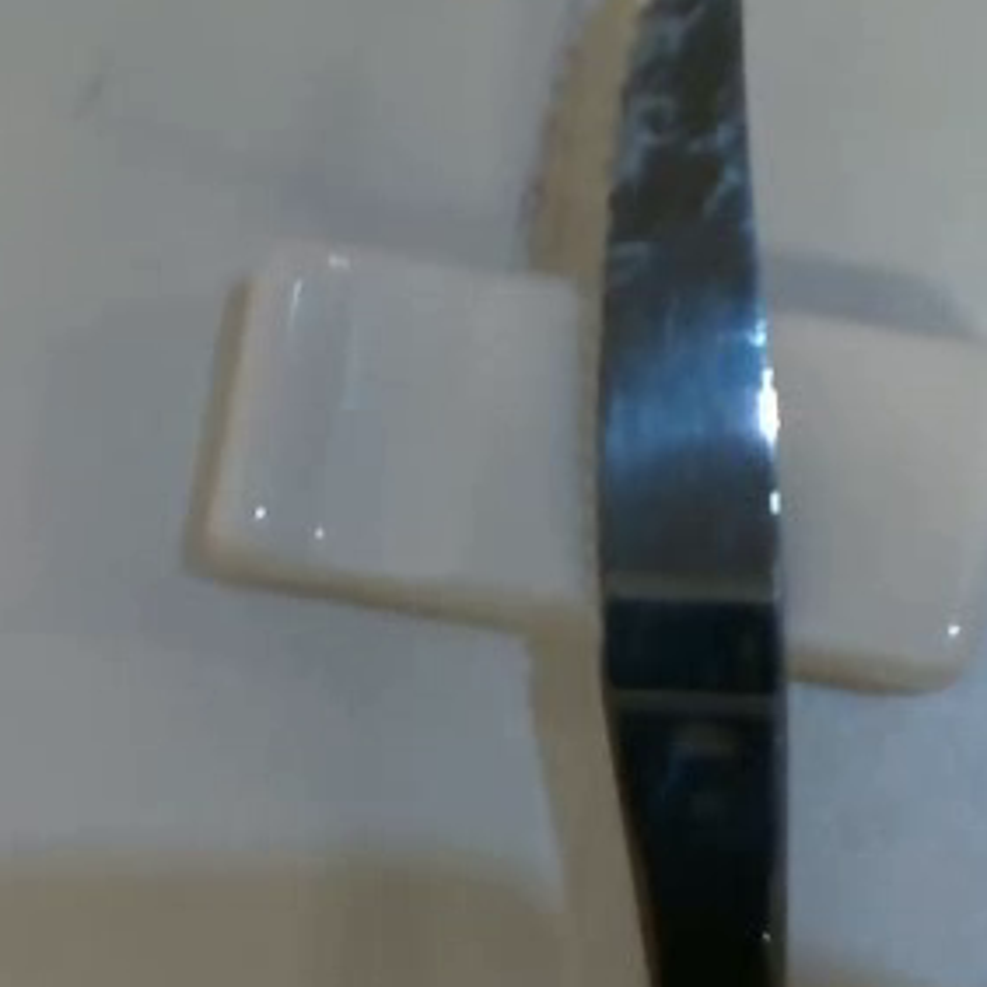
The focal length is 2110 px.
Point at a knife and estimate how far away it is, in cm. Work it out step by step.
Position in the image: (712, 838)
Opposite edges: (609, 732), (780, 728)
Size in the image = √((780 - 609)² + (732 - 728)²) = 171 px
Physical size ≈ 1.5 cm
Distance = focal length · physical size / size in the image = 2110 · 1.5 / 171 = 18.5 cm
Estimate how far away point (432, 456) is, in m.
0.22
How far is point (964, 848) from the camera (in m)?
0.21
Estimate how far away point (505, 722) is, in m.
0.22
